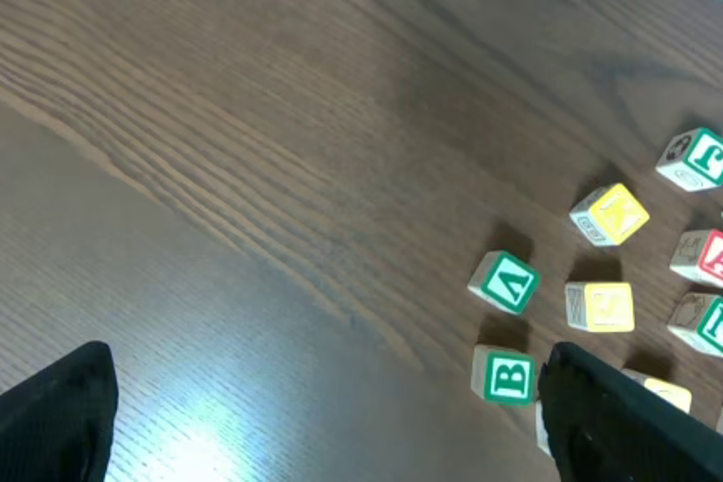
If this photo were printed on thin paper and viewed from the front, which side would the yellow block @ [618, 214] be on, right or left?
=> right
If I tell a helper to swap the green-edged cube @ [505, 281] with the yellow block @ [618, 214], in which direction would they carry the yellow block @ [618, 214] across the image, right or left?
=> left
